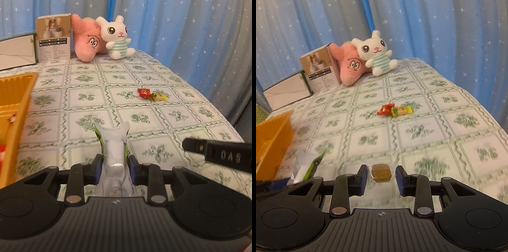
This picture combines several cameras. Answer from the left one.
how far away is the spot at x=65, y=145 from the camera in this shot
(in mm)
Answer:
220 millimeters
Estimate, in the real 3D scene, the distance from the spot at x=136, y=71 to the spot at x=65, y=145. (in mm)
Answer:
357 millimeters
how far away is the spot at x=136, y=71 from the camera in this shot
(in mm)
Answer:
469 millimeters
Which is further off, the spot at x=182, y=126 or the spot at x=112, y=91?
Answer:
The spot at x=112, y=91
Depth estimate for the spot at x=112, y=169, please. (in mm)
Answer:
130 millimeters
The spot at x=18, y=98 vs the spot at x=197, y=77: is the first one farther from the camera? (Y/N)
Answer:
N
